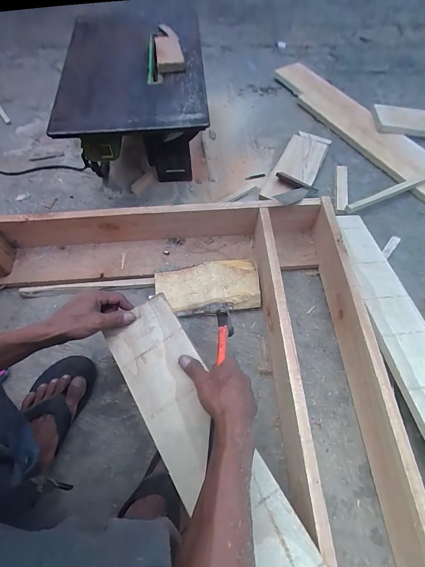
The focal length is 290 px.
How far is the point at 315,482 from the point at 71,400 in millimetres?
427

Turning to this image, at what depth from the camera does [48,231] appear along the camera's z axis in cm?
65.1

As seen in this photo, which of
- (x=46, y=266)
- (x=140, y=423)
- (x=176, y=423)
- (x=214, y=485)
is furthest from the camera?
(x=46, y=266)

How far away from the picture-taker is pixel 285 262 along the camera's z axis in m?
0.691

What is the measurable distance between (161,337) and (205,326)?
0.177m

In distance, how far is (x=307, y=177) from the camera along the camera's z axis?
82.1 centimetres

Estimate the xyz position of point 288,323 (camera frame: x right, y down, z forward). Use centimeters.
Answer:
(13.6, 7.1, 51.9)

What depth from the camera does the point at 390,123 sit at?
91.9cm

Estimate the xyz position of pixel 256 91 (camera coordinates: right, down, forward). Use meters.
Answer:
(0.150, -0.652, 0.982)

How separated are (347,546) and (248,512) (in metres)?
0.337

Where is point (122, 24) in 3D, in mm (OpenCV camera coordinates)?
(-225, -648, 724)

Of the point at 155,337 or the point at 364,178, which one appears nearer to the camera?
the point at 155,337

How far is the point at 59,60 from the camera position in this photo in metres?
1.025

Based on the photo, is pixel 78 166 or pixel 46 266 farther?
pixel 78 166

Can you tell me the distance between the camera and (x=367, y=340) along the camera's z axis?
0.498 meters

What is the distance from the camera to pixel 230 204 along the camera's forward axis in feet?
2.049

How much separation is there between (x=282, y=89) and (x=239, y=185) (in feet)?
1.426

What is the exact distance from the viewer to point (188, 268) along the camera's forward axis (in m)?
0.649

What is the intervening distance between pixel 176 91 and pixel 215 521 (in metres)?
0.702

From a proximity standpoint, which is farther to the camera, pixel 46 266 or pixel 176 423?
pixel 46 266

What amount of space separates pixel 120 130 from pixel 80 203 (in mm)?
289

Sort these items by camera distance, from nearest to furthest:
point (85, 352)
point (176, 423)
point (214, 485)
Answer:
point (214, 485) < point (176, 423) < point (85, 352)

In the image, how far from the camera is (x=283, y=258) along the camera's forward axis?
2.269 feet
